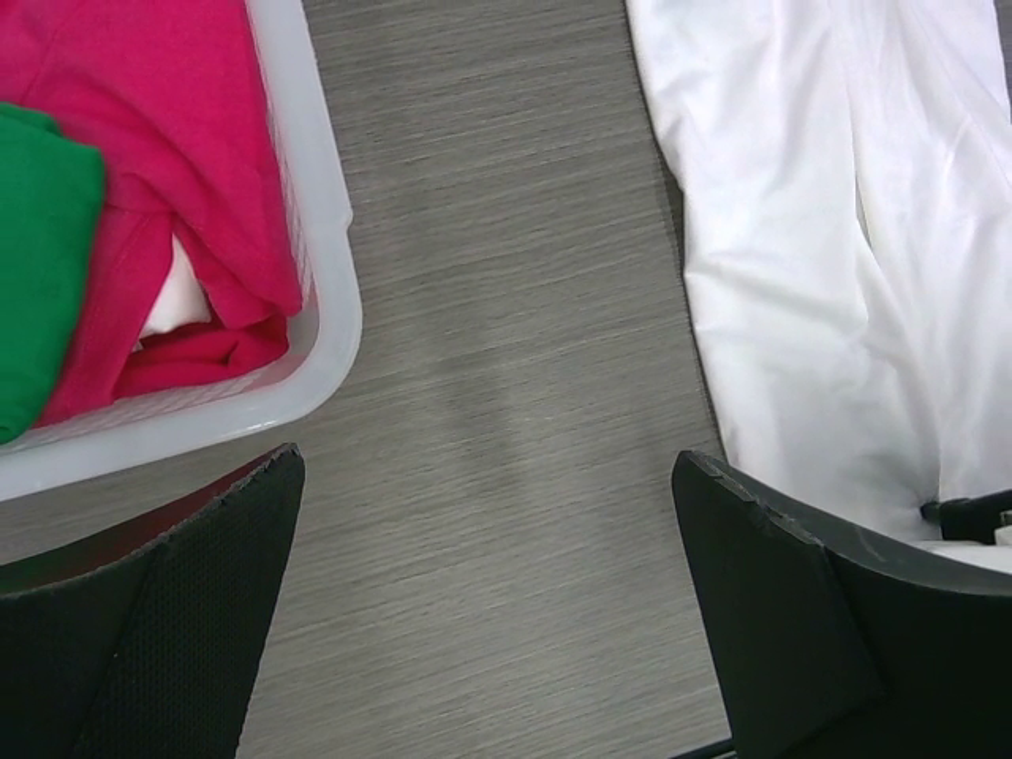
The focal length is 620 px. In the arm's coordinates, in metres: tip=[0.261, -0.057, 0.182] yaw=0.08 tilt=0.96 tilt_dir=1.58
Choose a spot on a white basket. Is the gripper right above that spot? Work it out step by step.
White basket: at (138, 430)
Going straight down, the gripper lands at: (466, 444)
Offset right in the image ~ -0.110 m
Offset up in the image ~ 0.007 m
Image right, in the arm's axes = (cos(yaw), sin(yaw)) = (cos(0.08), sin(0.08)) = (0.997, 0.080)
Image up, in the arm's axes = (-sin(yaw), cos(yaw)) = (-0.080, 0.997)
Move = offset right * image right + offset up * image up = -0.110 * (0.997, 0.080) + 0.007 * (-0.080, 0.997) = (-0.110, -0.002) m
New position = tip + move = (0.261, -0.057) + (-0.110, -0.002) = (0.151, -0.059) m
Distance to move = sqrt((-0.110)**2 + (-0.002)**2) = 0.110 m
Lined up (within 0.02 m)? 0.110 >= 0.02, so no
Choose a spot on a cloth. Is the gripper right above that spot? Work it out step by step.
Cloth: at (51, 174)
Going straight down, the gripper lands at: (466, 444)
Offset right in the image ~ -0.139 m
Offset up in the image ~ 0.090 m
Image right, in the arm's axes = (cos(yaw), sin(yaw)) = (cos(0.08), sin(0.08)) = (0.997, 0.080)
Image up, in the arm's axes = (-sin(yaw), cos(yaw)) = (-0.080, 0.997)
Move = offset right * image right + offset up * image up = -0.139 * (0.997, 0.080) + 0.090 * (-0.080, 0.997) = (-0.146, 0.079) m
New position = tip + move = (0.261, -0.057) + (-0.146, 0.079) = (0.115, 0.022) m
Distance to move = sqrt((-0.146)**2 + 0.079**2) = 0.166 m
Lined up (within 0.02 m)? 0.166 >= 0.02, so no
